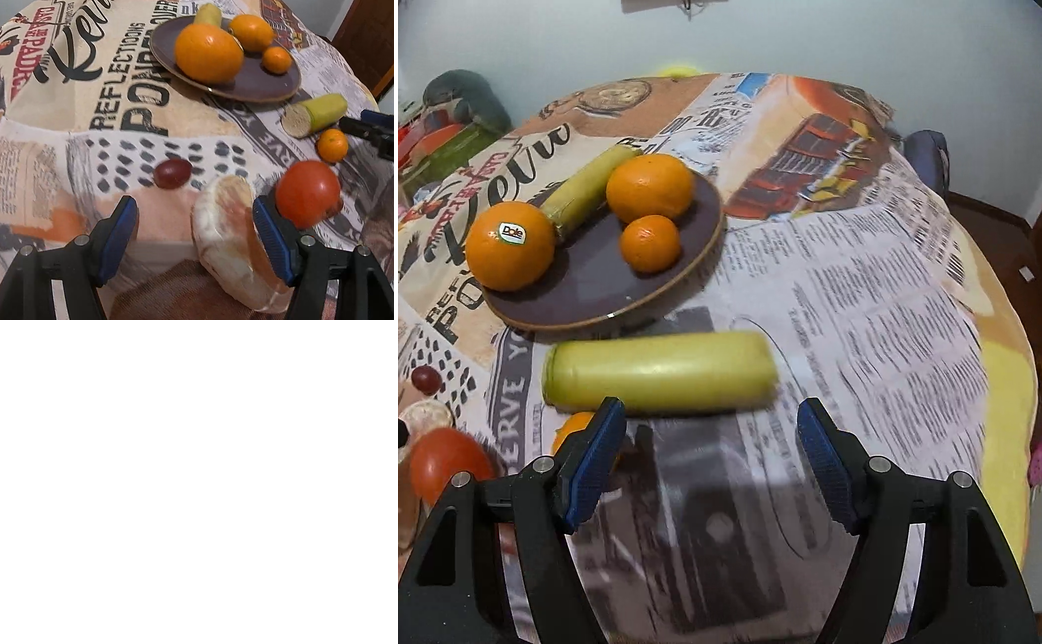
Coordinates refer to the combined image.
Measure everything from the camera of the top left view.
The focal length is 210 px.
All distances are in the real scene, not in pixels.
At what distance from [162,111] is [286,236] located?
0.475ft

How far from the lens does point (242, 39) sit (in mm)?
228

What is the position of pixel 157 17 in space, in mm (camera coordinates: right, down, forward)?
(-65, -230, 276)

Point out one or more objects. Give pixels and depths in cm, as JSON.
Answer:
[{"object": "brown plate", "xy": [263, 87], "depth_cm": 21.7}, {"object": "dark red grape", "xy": [171, 174], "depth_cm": 14.2}, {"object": "red tomato", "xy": [308, 193], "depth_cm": 11.7}, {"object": "desk", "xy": [27, 129], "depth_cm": 14.0}]

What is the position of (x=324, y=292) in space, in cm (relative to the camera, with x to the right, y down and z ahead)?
(4.0, 4.4, 4.7)

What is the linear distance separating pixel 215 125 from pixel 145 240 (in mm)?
112

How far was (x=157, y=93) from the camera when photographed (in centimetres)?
19.0

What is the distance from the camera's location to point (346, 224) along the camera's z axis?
14.8 cm

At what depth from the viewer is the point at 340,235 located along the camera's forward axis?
0.457 feet

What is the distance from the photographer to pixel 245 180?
157 mm

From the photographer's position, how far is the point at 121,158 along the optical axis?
15.1 cm

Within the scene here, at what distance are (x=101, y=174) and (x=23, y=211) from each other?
71mm

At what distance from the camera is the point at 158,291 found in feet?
0.33

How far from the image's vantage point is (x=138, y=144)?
159 millimetres

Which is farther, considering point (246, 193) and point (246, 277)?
point (246, 193)

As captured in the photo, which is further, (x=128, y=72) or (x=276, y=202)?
(x=128, y=72)

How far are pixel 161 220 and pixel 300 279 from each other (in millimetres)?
96

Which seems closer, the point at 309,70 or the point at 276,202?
the point at 276,202
